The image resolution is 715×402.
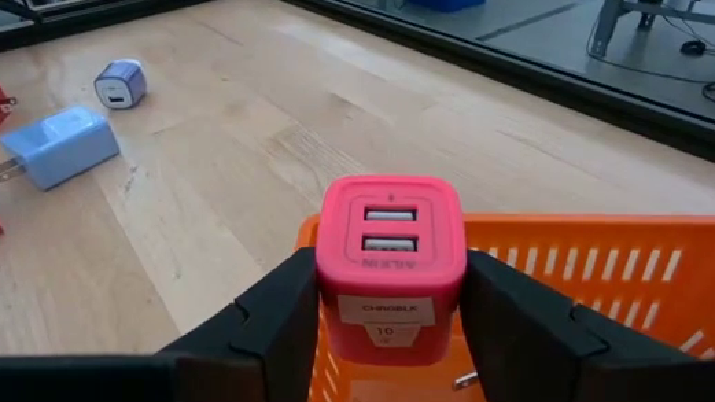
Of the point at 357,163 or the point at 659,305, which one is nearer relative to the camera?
the point at 659,305

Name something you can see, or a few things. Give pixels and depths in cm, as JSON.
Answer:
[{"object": "orange basket", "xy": [616, 269], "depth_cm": 16.5}, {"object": "pink plug-in charger block", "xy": [391, 262], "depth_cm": 9.7}]

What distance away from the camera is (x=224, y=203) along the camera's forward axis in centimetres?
26.2

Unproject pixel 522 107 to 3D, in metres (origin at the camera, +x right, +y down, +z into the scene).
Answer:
(0.123, -0.070, 0.334)

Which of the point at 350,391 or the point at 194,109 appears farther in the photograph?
the point at 194,109

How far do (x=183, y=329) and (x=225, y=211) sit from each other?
7.9 centimetres

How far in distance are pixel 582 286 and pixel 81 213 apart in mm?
266

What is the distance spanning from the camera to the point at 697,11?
2.495 m

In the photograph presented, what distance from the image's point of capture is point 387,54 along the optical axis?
0.425 meters

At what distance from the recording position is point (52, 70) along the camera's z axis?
1.421ft

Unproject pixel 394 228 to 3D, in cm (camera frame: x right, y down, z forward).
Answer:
(0.8, 0.6, 10.2)

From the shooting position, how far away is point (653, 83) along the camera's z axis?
2.351 metres

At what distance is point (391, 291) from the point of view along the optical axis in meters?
0.095

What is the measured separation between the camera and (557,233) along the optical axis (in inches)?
6.27

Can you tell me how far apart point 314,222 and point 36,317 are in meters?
0.147

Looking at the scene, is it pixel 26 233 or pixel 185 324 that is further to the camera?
pixel 26 233

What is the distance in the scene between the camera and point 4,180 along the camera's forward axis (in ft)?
0.914

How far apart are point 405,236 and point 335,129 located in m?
0.228
